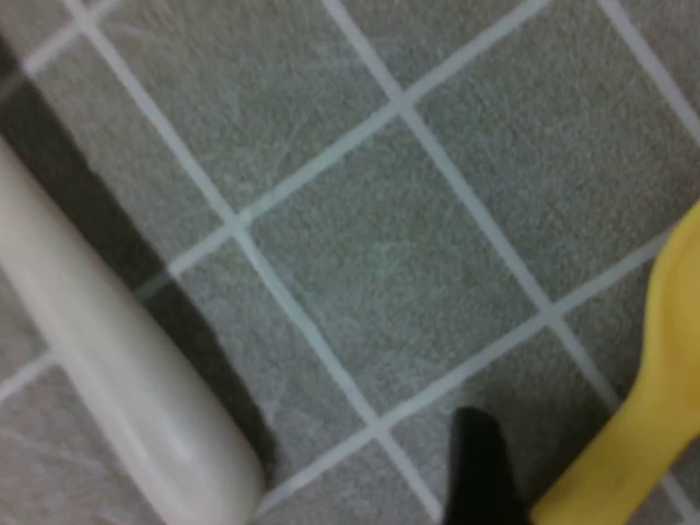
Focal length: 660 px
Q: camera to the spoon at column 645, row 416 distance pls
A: 12 cm
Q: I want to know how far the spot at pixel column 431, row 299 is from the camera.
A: 13 cm
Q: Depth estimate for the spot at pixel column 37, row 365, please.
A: 14 cm
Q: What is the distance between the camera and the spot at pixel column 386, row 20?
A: 13 cm
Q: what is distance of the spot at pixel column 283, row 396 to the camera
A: 14 cm
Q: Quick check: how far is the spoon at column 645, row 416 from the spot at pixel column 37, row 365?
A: 12 cm
